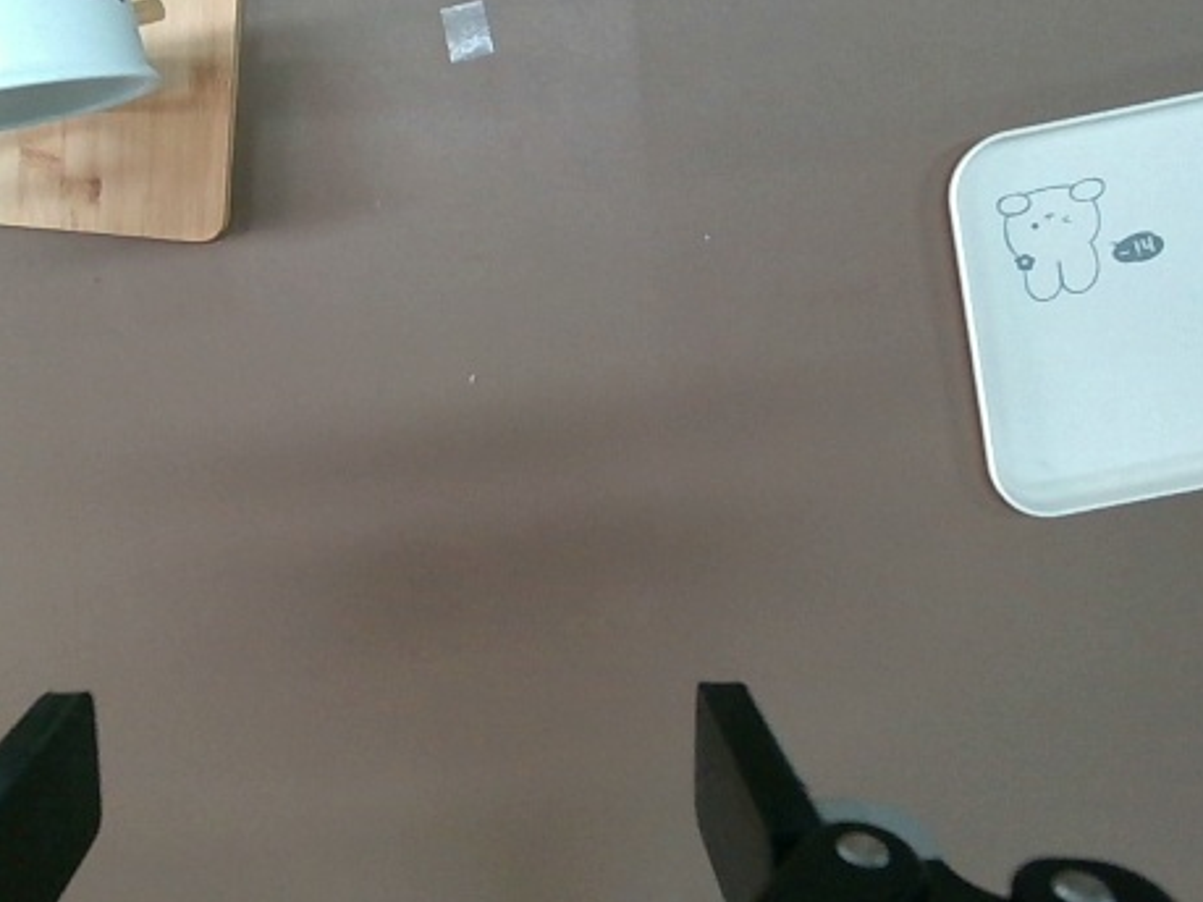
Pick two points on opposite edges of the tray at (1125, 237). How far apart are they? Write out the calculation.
Real span ~ 21.8 cm
Edge pixels: (1118, 111), (1175, 492)
Span in pixels = sqrt((1175 - 1118)**2 + (492 - 111)**2) = 385 px
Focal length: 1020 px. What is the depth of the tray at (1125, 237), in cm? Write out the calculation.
Distance = focal length * real span / span in pixels = 1020 * 21.8 / 385 = 57.8 cm
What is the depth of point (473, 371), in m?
0.58
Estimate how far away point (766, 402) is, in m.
0.58
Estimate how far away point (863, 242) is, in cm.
56.4
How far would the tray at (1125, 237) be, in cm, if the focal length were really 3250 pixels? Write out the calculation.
Distance = focal length * real span / span in pixels = 3250 * 21.8 / 385 = 184.0 cm
